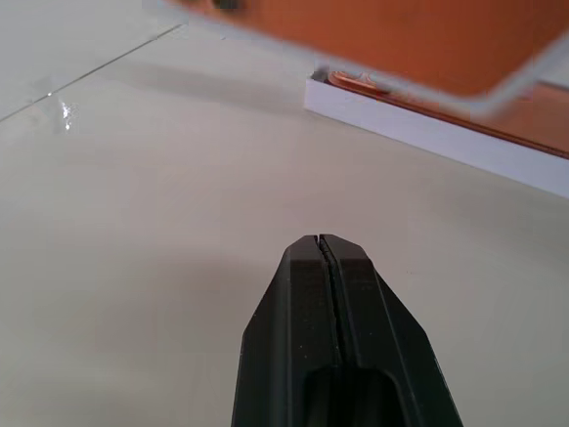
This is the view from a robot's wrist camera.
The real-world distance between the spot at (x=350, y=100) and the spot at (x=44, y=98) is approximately 0.20 m.
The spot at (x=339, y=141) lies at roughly 0.23 m from the camera.
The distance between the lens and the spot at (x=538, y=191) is 0.21 m.
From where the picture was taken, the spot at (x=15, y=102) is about 0.25 m away.
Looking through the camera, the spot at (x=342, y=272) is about 0.07 m away.
